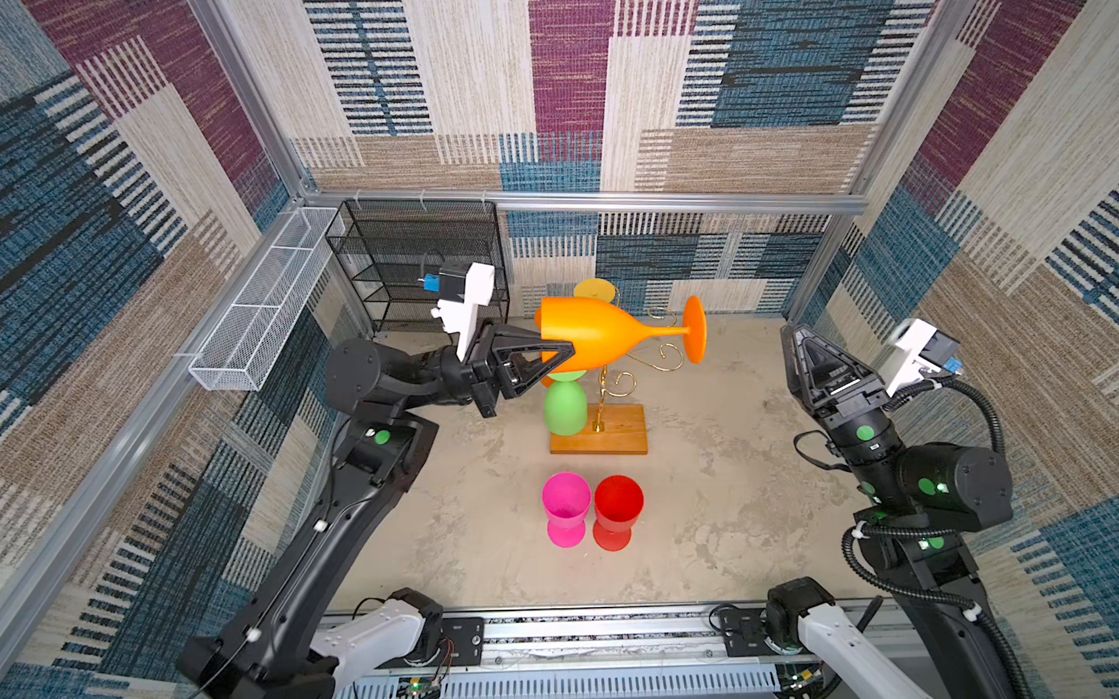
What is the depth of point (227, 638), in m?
0.377
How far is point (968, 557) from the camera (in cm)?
43.4
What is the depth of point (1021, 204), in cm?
63.5
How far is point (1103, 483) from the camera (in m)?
0.549
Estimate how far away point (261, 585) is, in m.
0.823
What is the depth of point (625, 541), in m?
0.860
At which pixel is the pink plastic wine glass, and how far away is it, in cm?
(566, 496), 81.6 cm
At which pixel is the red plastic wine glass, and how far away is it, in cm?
(619, 499), 78.0 cm
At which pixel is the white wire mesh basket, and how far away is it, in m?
(239, 354), 0.713 m
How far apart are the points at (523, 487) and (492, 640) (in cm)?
27.7
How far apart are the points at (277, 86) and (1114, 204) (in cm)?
124.7
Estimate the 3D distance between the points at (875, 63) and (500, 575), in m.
1.153
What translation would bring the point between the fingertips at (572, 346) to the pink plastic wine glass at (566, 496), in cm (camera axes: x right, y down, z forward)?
-0.4, 26.3, 36.6
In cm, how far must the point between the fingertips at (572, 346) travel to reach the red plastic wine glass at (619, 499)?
42.7
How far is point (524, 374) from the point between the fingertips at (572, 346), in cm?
6.0
